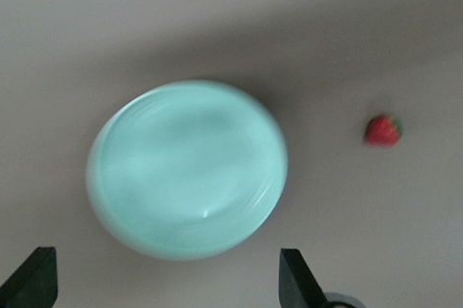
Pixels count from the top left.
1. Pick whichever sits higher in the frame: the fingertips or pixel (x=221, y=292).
The fingertips.
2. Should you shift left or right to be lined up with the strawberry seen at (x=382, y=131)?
Right.
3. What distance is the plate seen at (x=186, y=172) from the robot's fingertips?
245 millimetres.
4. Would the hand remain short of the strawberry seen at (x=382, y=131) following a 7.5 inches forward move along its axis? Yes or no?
Yes.
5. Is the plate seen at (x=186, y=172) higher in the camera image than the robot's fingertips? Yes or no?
Yes.
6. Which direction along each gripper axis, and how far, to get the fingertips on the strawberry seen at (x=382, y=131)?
216 millimetres to the right; 22 millimetres up; 247 millimetres forward.
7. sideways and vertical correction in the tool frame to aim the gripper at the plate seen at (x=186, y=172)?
3 millimetres to the right; 23 millimetres down.
